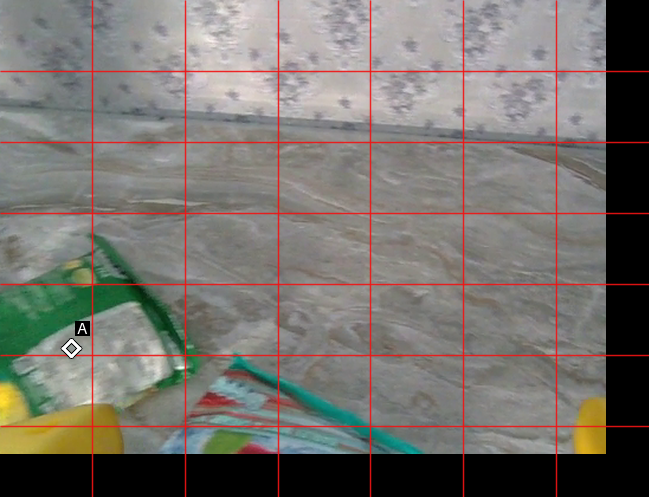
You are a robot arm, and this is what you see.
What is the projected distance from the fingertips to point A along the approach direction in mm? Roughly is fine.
Approximately 148 millimetres.
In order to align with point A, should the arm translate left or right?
Should be left.
